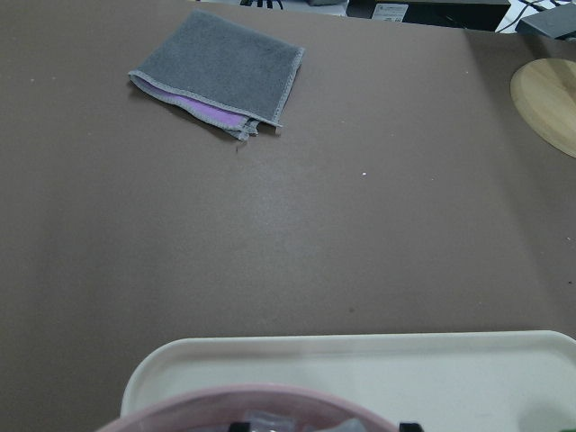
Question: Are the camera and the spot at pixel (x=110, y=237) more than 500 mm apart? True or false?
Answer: False

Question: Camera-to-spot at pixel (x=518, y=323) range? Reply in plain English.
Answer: Maybe 301 mm.

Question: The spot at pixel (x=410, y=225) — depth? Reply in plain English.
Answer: The camera is 332 mm from the spot at pixel (x=410, y=225).

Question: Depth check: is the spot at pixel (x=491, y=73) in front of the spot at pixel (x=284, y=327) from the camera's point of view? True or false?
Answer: False

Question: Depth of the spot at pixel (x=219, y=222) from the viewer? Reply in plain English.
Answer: About 304 mm.

